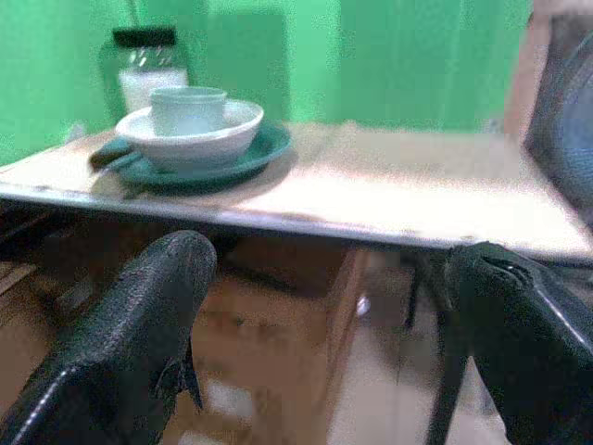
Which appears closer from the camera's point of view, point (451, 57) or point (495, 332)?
point (495, 332)

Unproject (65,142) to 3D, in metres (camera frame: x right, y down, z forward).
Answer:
(-0.354, -0.123, 0.574)

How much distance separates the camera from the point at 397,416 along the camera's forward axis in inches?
34.28

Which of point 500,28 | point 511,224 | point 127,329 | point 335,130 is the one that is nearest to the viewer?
point 127,329

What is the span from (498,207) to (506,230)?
0.047 m

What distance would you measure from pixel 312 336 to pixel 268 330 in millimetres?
73

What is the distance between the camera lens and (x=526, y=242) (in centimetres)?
33.8

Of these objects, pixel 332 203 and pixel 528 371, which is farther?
pixel 332 203

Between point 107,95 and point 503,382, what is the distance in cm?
69.4

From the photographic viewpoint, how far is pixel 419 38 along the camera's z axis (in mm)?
545

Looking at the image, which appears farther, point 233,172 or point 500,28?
point 500,28

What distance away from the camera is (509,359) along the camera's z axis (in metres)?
0.072

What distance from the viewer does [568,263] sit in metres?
0.311

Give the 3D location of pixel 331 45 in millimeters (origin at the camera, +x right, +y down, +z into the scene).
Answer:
(51, -274, 584)

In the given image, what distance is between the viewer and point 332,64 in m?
0.595

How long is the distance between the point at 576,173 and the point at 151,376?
0.826m

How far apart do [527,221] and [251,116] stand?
0.317 meters

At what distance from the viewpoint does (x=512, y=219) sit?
1.223 ft

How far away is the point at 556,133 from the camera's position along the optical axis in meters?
0.679

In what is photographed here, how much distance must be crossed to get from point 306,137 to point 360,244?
0.302 metres

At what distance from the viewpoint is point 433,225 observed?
0.361m

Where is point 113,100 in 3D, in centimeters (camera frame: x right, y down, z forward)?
(-31.0, -20.5, 63.2)

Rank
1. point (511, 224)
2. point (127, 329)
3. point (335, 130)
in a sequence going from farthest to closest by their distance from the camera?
point (335, 130)
point (511, 224)
point (127, 329)
